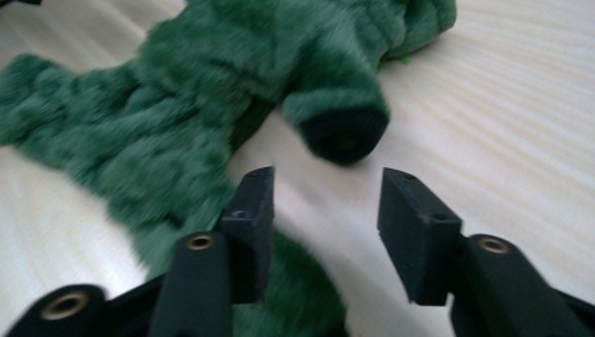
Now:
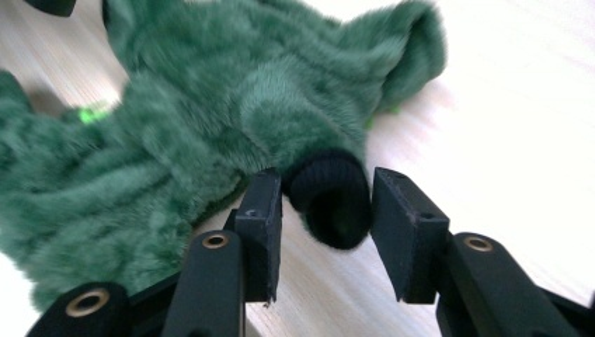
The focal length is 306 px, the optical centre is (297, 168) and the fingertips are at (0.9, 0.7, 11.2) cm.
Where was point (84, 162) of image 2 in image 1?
[129, 95]
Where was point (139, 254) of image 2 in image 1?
[191, 164]
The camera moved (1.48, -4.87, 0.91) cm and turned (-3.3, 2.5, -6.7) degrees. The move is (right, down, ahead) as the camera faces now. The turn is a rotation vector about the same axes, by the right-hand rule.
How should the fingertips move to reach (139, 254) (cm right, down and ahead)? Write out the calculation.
Match in image 1: (191, 164)
Lens distortion: small
Without the rotation = (191, 164) rotated by (3.3, -2.5, 6.7) degrees = (178, 133)
Parallax in y = 133 - 254 = -121 px
Pixels from centre = 133 - 168 = -35 px
Depth = (focal length × move down - pixels from centre × move ahead) / parallax = (306 × (-4.87) - (-35) × 0.91) / (-121) = (-1490.22 - (-31.85)) / (-121) = -1458.37 / (-121) = 12.1 cm
Right of the camera = (x - centre x) × depth / focal length = (139 - 297) × 12.1 / 306 = -6.2 cm
Down from the camera = (y - centre y) × depth / focal length = (254 - 168) × 12.1 / 306 = 3.4 cm
From the fingertips = (right, down, depth) - fingertips = (-6.2, 3.4, 12.1) - (0.9, 0.7, 11.2) = (-7.1, 2.7, 0.9) cm
Is that point where the fingertips would close? no
